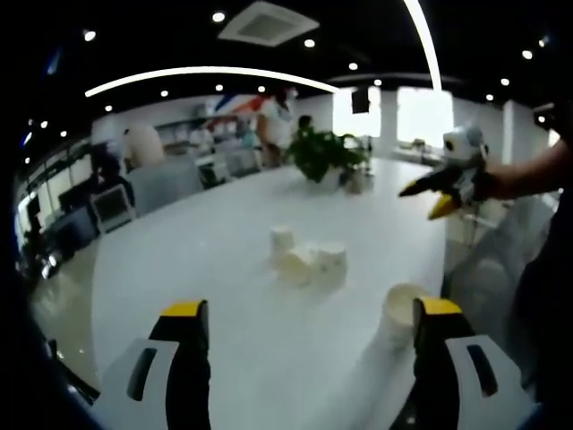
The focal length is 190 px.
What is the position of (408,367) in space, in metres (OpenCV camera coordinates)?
(0.153, 0.220, 0.189)

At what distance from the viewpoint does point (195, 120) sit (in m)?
3.75

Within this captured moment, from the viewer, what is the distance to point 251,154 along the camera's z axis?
2646 millimetres

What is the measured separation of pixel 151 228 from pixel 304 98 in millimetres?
6578

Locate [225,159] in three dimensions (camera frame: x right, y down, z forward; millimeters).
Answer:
(-1149, -856, 2438)

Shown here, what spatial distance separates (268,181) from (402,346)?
1.09 m

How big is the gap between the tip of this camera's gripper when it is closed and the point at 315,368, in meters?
0.19

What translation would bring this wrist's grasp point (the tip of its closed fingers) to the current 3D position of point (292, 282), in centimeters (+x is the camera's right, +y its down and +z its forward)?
(-2.6, 8.0, 26.0)

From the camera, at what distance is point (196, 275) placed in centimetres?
39.6

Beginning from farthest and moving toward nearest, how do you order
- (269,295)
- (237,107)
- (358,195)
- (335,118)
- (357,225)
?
(335,118)
(237,107)
(358,195)
(357,225)
(269,295)

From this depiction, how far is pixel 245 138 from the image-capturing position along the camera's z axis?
4.02 meters

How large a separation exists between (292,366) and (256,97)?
20.315ft

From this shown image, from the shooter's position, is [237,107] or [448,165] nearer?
[448,165]

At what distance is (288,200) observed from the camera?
2.682 ft

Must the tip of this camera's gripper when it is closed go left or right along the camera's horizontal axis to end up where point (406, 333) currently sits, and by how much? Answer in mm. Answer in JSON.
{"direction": "right", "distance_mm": 127}

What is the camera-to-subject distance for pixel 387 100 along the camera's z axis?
4228 millimetres

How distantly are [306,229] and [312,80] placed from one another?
5493 millimetres

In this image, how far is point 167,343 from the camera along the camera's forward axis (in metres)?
0.22

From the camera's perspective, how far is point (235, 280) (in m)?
0.39

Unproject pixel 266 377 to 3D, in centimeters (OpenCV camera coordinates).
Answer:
(-5.7, 22.5, 20.0)

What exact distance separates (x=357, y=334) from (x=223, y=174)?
8.781 feet

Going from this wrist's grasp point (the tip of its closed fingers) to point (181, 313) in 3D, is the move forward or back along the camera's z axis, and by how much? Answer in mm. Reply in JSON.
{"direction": "back", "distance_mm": 48}

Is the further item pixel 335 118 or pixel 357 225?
pixel 335 118

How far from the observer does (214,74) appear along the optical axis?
3308 millimetres

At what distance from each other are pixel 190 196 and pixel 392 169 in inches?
57.75

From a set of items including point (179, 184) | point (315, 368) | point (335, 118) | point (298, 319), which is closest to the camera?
point (315, 368)

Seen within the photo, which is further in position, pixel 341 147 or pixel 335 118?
pixel 335 118
